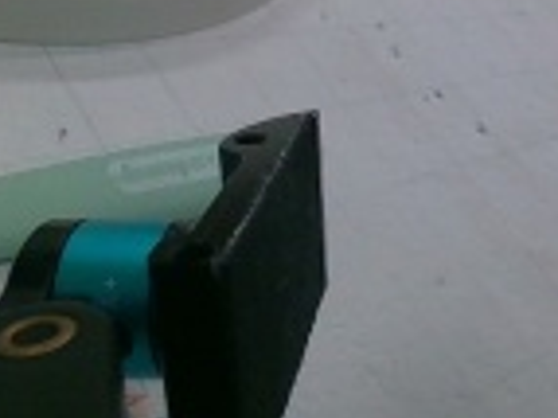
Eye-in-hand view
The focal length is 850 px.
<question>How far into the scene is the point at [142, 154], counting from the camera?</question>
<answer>15.7 cm</answer>
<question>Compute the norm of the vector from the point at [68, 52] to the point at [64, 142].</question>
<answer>2.3 cm</answer>
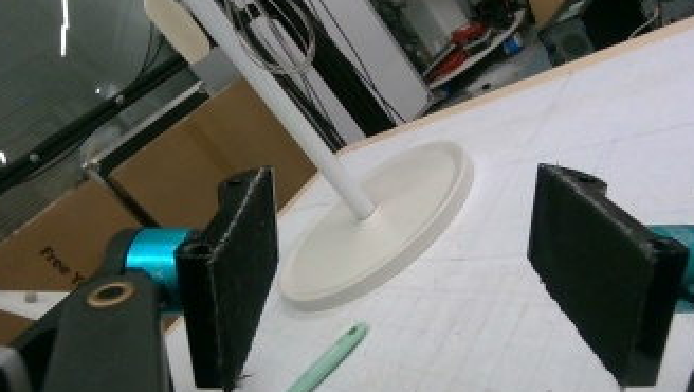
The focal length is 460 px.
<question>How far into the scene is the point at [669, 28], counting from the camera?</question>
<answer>38.0 cm</answer>
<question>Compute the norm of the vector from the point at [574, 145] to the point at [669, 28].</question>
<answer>17.6 cm</answer>
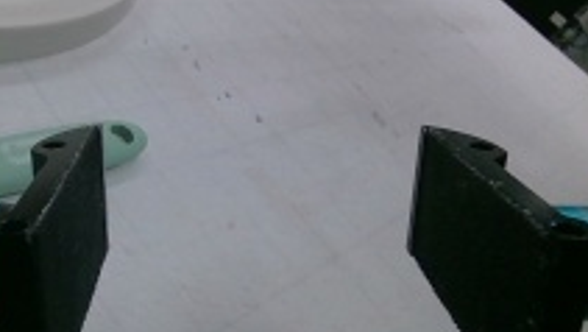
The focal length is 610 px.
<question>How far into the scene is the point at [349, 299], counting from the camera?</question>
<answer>18.4 cm</answer>
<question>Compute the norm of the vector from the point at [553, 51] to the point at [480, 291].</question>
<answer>54.3 cm</answer>
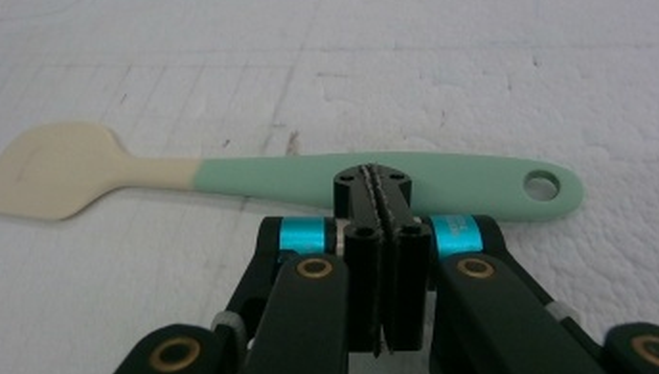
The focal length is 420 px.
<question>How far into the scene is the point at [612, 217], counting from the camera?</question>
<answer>9.5 cm</answer>
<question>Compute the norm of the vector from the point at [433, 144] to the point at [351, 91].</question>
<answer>3.4 cm</answer>
